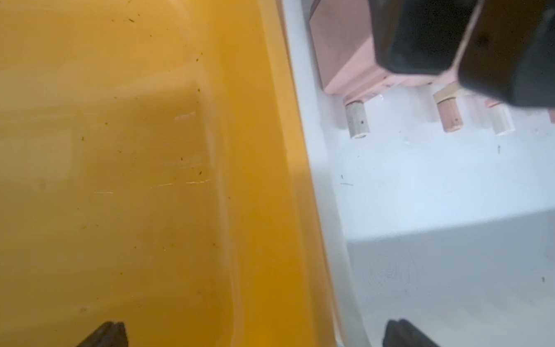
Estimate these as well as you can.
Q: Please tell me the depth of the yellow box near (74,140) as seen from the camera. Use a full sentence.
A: From the lens, the yellow box near (74,140) is about 0.136 m away.
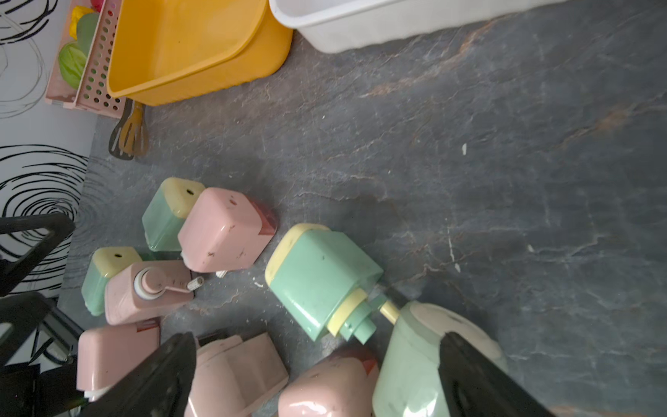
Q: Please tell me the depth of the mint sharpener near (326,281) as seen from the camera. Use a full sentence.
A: From the lens, the mint sharpener near (326,281) is about 0.173 m away.
